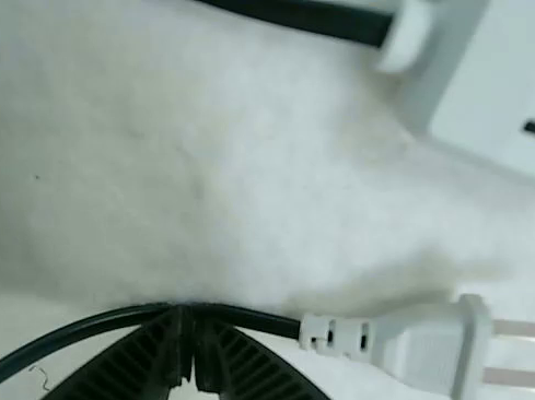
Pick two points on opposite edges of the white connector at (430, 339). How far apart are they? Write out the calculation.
True size ~ 2.4 cm
Endpoints: (413, 387), (444, 303)
Size in the image = sqrt((444 - 413)**2 + (387 - 303)**2) = 90 px
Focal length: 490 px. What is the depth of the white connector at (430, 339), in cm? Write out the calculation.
Distance from the camera = focal length * true size / size in the image = 490 * 2.4 / 90 = 13.1 cm
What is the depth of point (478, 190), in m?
0.129
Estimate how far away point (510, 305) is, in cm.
14.6
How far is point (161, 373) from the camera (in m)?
0.112
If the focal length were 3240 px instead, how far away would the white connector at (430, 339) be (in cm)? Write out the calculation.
Distance from the camera = focal length * true size / size in the image = 3240 * 2.4 / 90 = 86.4 cm
